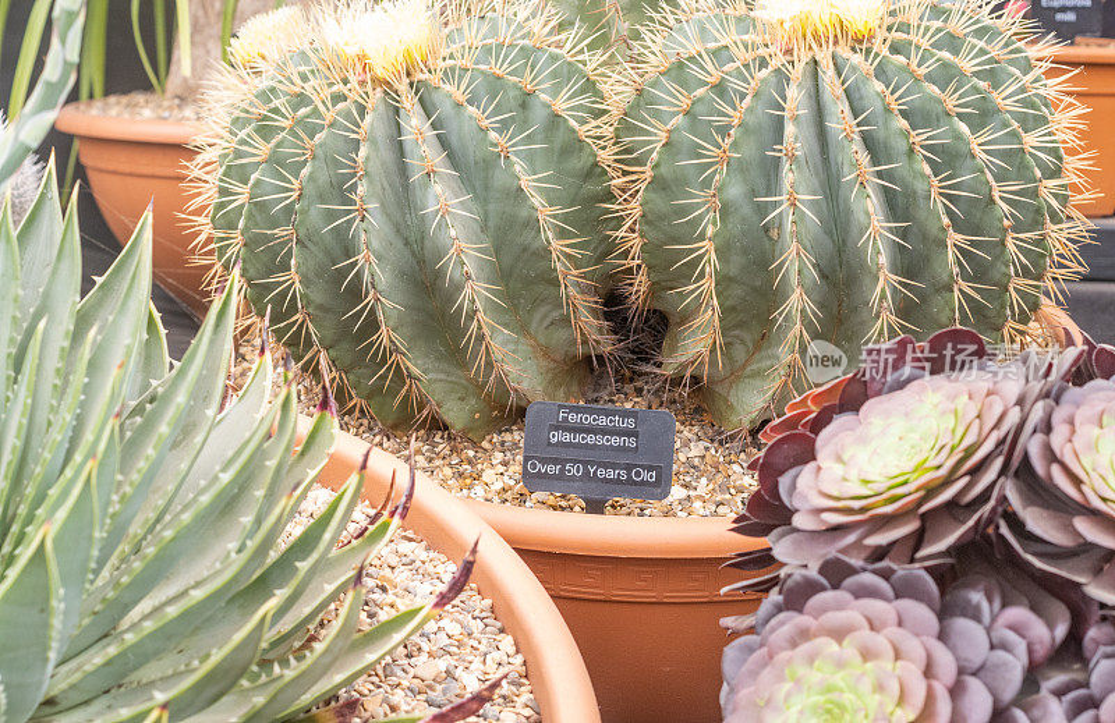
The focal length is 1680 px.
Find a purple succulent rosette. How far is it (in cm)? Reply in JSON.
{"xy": [894, 454], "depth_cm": 70.3}
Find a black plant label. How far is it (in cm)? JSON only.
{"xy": [598, 452], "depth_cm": 101.7}
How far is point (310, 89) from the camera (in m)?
1.06
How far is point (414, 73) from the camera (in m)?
1.06
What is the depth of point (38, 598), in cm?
64.7
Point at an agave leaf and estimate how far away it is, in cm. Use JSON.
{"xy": [52, 339], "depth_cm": 74.2}
